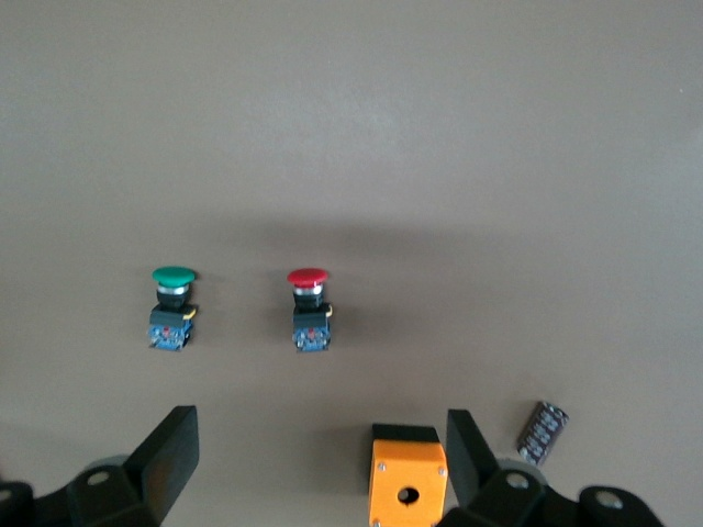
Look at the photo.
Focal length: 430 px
[request] The point at <564, 383> is how far from the camera? No need to be exact. Write numbers in words.
[reply] Four hundred fifty-eight millimetres
[request] What depth would a depth sensor at the camera report for the point at <553, 40>? No need to be exact. Write numbers in words.
[reply] Three hundred eighty-three millimetres
[request] How far is the point at <252, 164> from me, looking through this camera? No need to be exact. Write numbers in words.
[reply] Four hundred five millimetres
[request] How far away from the viewer does the point at <336, 105> sit? No need to be exact. Write numbers in words.
[reply] Three hundred ninety-four millimetres
[request] I want to know how far the point at <380, 441> is from the camera. No need to be exact. Write numbers in words.
[reply] Four hundred thirty-six millimetres
